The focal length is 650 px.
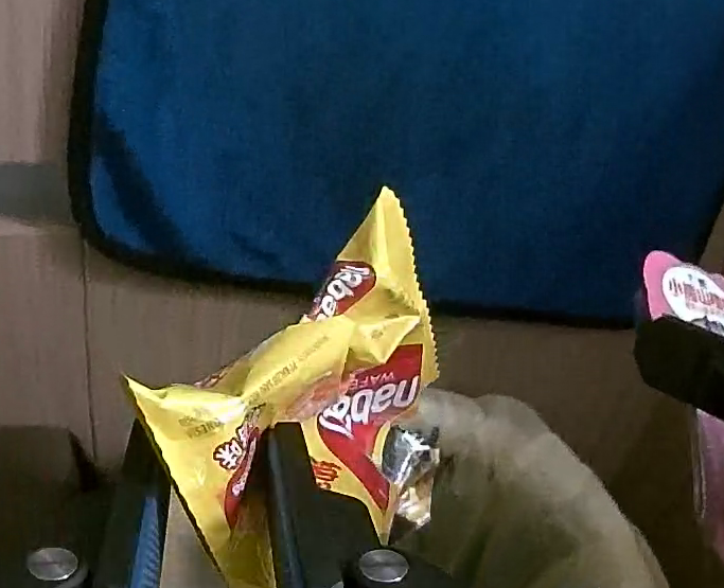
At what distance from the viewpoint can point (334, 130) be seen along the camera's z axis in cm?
25.4

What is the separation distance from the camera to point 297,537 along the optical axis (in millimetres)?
84

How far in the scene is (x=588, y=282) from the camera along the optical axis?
0.35 m

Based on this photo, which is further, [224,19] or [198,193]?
[198,193]

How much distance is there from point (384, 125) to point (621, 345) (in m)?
0.24

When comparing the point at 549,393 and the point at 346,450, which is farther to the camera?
the point at 549,393

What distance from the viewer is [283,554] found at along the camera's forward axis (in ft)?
0.27

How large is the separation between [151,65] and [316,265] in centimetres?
11.4

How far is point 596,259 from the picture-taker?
0.34 metres

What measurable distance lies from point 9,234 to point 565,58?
255 millimetres

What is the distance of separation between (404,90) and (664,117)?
0.15m

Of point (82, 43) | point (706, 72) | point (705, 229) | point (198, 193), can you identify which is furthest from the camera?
point (705, 229)

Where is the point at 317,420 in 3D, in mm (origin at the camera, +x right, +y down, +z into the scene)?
(-9, 28, 144)

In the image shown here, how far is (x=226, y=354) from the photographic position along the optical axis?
1.009ft

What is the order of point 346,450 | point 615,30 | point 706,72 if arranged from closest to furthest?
point 346,450 < point 615,30 < point 706,72

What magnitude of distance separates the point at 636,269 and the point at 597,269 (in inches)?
1.29

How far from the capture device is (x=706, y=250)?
1.284 ft

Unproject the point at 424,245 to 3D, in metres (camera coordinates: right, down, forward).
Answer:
(0.029, -0.022, 0.301)

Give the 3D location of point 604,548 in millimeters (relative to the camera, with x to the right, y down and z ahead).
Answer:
(120, 118, 279)

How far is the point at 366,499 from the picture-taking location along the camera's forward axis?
14.6 centimetres

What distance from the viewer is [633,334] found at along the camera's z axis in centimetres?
40.3

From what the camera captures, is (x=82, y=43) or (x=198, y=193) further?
(x=198, y=193)

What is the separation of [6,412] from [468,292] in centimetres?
23.9
